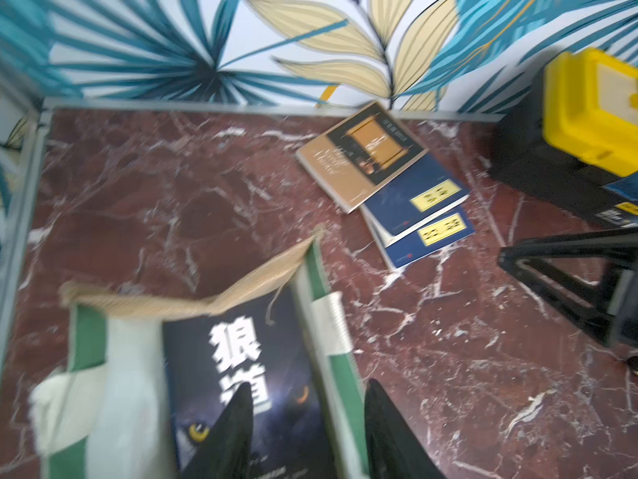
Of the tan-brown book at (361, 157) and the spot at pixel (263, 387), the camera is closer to the spot at pixel (263, 387).
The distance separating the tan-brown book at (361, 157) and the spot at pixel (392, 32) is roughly 19cm.
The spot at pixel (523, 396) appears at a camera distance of 45cm.
